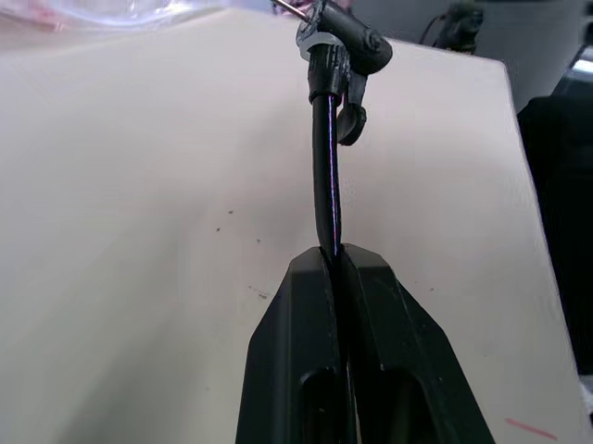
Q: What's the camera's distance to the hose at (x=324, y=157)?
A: roughly 10.2 cm
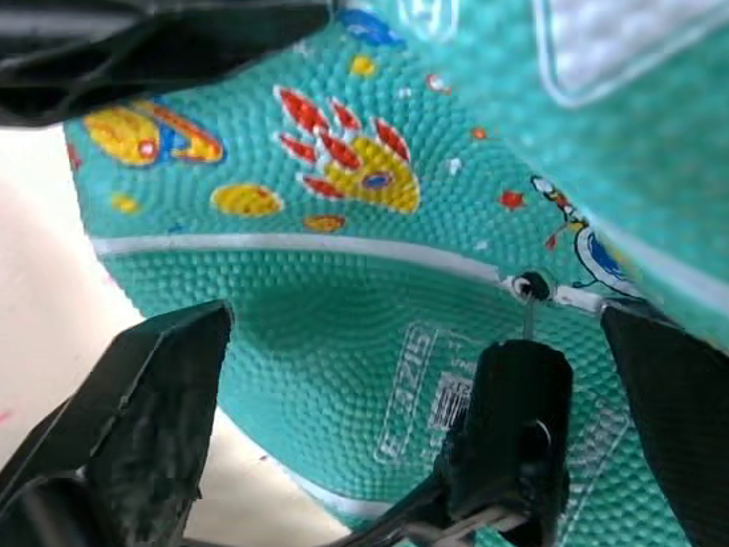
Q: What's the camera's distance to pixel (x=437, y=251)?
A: roughly 11.3 cm
